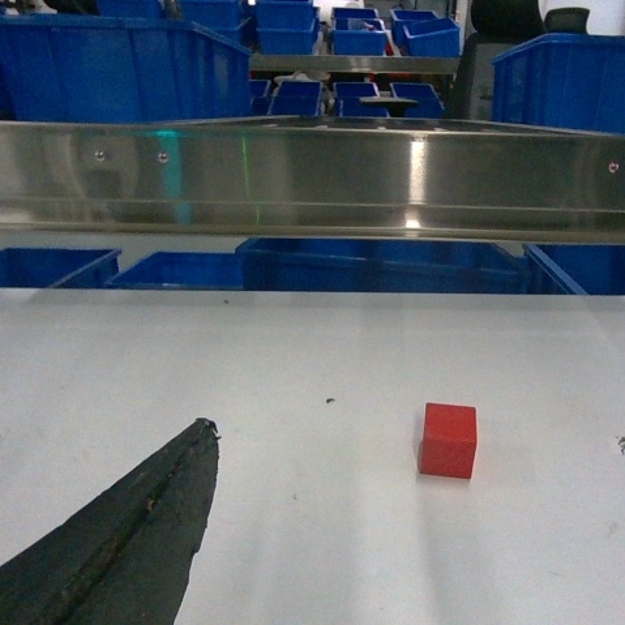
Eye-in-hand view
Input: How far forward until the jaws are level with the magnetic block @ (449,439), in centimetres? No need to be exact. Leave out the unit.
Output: 17
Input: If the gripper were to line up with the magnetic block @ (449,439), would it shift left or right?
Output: right
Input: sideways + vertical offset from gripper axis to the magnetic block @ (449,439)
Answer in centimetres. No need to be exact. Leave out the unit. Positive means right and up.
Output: [3, -16]
